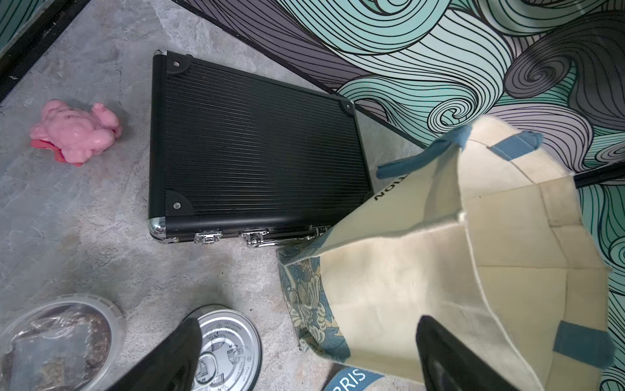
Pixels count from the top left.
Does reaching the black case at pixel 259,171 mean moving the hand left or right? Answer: Left, no doubt.
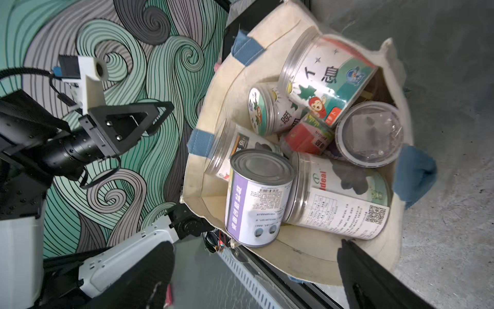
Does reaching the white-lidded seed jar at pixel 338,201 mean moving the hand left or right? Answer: Right, no doubt.
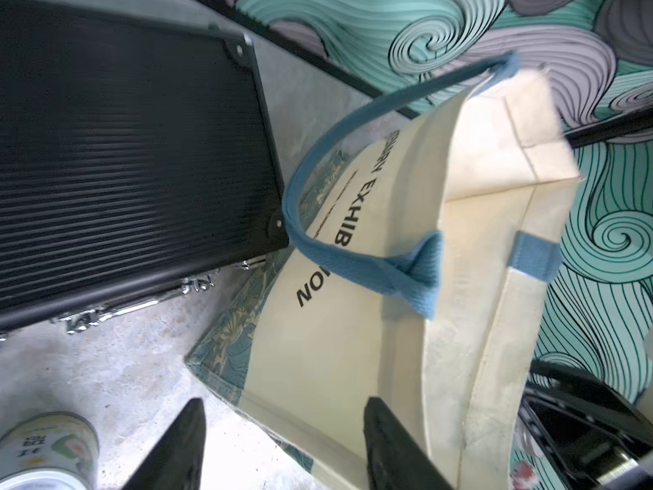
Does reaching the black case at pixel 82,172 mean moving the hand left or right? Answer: Left, no doubt.
